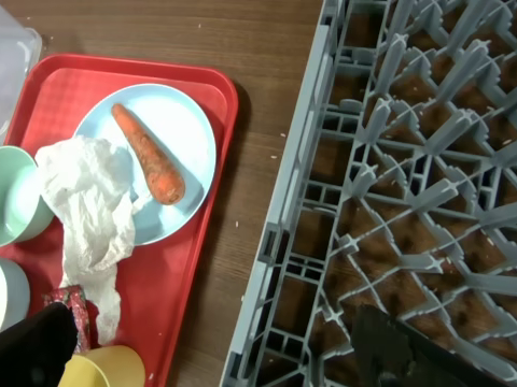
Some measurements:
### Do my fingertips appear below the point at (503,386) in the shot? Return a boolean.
False.

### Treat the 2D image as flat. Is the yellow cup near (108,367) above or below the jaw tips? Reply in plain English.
The yellow cup near (108,367) appears below the jaw tips in the 2D image.

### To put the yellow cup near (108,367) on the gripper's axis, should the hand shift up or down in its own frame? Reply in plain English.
In the gripper's own frame, pointing straight at the yellow cup near (108,367) requires the gripper to move down.

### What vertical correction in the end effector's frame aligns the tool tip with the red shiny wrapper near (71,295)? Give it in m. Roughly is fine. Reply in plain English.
The up/down offset of the red shiny wrapper near (71,295) from the tool axis, in the end effector's frame, is 0.19 m down.

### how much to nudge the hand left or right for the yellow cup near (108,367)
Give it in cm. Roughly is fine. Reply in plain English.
The TCP must translate sideways to align with the yellow cup near (108,367), by 9 cm left.

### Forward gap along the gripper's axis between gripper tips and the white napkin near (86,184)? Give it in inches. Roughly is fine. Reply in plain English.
The forward distance from the fingertips along the approach axis to the white napkin near (86,184) is 10 in.

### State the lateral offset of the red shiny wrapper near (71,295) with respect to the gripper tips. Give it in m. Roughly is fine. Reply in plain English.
Seen from the wrist camera, the red shiny wrapper near (71,295) is offset from the fingertips by 0.16 m left.

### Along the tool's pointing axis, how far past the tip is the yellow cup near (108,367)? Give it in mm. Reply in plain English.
The along-axis distance from the fingertips to the yellow cup near (108,367) works out to 137 mm.

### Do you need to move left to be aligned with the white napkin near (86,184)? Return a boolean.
true

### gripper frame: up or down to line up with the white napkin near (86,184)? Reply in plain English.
In the tool frame, pointing straight at the white napkin near (86,184) requires the gripper to move down.

